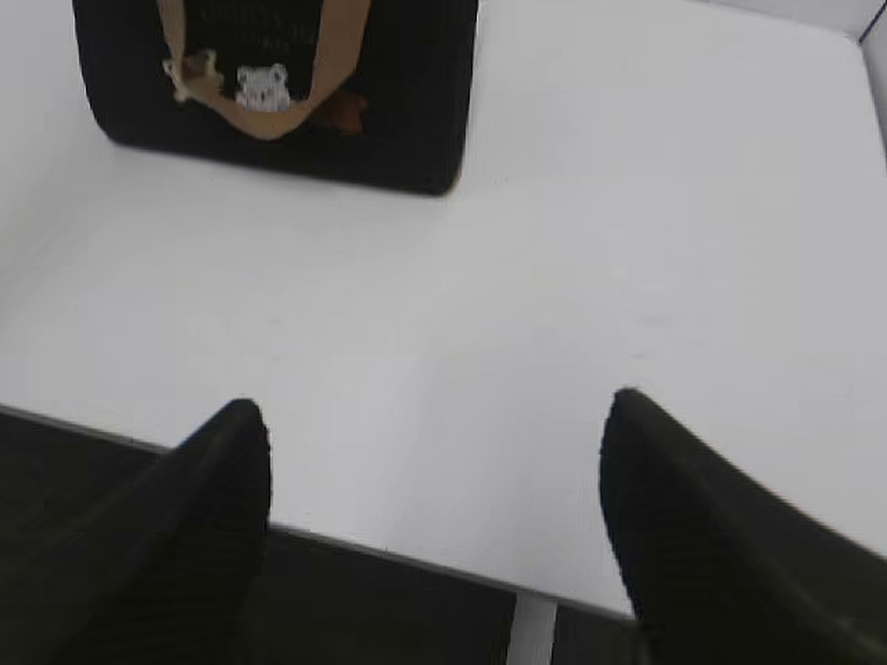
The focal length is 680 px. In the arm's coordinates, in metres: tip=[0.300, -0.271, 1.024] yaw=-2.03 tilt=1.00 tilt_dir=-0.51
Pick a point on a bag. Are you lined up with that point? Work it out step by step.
Bag: at (402, 82)
Spot straight below the gripper: (394, 639)
Gap right in the image ≈ -0.005 m
Gap up in the image ≈ 0.280 m
Image right, in the arm's axes = (cos(yaw), sin(yaw)) = (cos(-2.03), sin(-2.03)) = (-0.443, -0.896)
Image up, in the arm's axes = (-sin(yaw), cos(yaw)) = (0.896, -0.443)
Move = gap right * image right + gap up * image up = -0.005 * (-0.443, -0.896) + 0.280 * (0.896, -0.443) = (0.253, -0.120) m
Target = tip + move = (0.300, -0.271) + (0.253, -0.120) = (0.553, -0.391) m
Length of the move = sqrt(0.253^2 + (-0.120)^2) = 0.280 m
Lined up (within 0.02 m)? 0.280 >= 0.02, so no
